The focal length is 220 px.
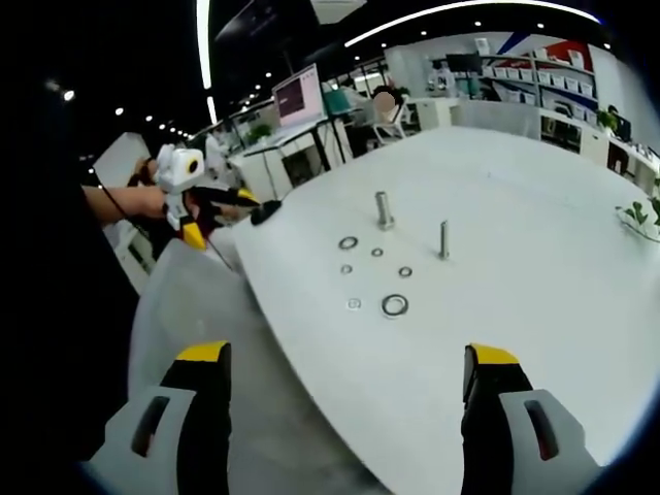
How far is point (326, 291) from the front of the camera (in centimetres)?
31.0

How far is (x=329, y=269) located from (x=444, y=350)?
0.689ft

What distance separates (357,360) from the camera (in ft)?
0.710

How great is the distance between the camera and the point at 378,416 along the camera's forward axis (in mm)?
162

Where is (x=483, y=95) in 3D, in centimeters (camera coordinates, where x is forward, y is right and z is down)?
(216.0, 228.1, -244.4)

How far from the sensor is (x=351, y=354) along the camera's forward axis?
22.5 centimetres

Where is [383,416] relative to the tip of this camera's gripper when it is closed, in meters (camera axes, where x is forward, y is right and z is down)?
(0.035, 0.040, 0.093)

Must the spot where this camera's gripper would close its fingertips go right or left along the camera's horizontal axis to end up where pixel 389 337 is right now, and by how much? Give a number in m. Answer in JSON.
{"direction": "right", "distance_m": 0.055}

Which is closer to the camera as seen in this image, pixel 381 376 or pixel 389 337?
pixel 381 376

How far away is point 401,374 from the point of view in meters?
0.189

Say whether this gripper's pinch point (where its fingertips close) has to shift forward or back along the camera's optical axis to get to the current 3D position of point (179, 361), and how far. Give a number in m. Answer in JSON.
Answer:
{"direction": "back", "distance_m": 0.054}

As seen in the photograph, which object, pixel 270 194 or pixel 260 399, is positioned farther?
pixel 270 194

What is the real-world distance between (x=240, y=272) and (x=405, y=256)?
324 millimetres

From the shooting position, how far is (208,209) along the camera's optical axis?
37.9cm

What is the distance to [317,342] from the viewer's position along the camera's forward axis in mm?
248

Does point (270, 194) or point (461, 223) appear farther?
point (270, 194)

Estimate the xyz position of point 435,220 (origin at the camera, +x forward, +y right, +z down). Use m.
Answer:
(0.360, 0.176, -0.057)

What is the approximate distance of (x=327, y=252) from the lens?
1.245ft

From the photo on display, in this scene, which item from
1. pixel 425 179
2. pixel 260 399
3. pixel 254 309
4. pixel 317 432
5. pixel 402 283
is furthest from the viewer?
pixel 425 179

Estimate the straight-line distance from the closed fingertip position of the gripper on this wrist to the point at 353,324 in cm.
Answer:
13.3

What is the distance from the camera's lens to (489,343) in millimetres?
176

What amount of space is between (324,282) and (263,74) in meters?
4.996

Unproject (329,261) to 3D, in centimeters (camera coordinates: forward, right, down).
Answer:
(35.8, -1.2, 1.5)

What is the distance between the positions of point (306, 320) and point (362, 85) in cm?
418.1

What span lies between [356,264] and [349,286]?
0.140 feet

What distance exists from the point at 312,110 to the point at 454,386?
0.934m

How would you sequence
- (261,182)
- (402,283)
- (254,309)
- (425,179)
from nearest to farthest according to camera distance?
(402,283), (254,309), (425,179), (261,182)
